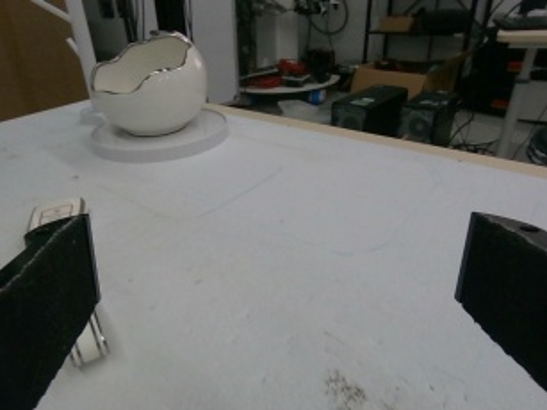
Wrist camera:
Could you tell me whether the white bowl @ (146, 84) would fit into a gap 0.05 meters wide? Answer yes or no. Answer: No.
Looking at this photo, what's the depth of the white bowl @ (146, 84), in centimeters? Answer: Approx. 39.3 centimeters.
